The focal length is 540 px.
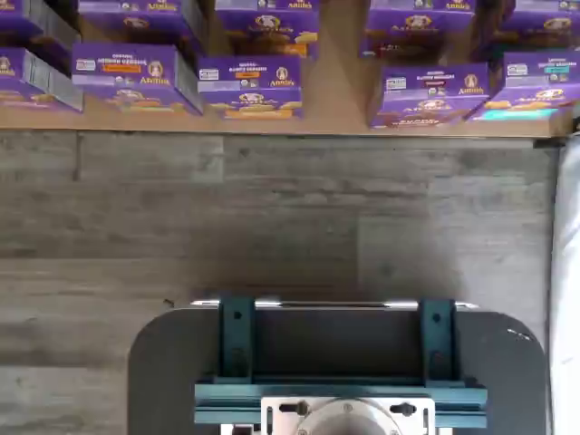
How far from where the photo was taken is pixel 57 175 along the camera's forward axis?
1.01 metres

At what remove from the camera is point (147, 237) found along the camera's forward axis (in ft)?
3.31

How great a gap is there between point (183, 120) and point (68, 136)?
0.793ft

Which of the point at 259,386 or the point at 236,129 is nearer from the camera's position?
the point at 259,386

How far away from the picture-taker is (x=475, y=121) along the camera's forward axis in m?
0.92

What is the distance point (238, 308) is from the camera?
2.119ft

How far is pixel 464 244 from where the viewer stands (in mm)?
985

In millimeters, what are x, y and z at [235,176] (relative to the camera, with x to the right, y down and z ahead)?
(-115, -94, 1002)

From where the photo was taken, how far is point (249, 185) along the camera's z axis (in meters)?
1.00

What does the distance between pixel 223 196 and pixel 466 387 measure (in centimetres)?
55.8

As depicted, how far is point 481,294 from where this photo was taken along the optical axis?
985 mm

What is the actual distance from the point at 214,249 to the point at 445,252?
0.42 meters

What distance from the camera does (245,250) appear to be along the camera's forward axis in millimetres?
1001

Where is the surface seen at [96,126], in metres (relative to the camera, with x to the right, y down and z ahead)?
(-0.345, -0.173, 0.943)

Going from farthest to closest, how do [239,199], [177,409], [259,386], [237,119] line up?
[239,199], [237,119], [177,409], [259,386]

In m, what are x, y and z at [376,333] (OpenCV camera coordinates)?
(0.097, 0.131, 0.671)

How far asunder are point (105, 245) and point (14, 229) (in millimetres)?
172

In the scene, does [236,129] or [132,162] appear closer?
[236,129]

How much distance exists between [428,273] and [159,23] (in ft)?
1.99

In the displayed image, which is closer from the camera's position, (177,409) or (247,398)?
(247,398)

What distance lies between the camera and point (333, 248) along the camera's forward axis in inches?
39.16

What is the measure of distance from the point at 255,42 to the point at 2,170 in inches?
21.47

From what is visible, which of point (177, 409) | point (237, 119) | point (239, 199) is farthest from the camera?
point (239, 199)
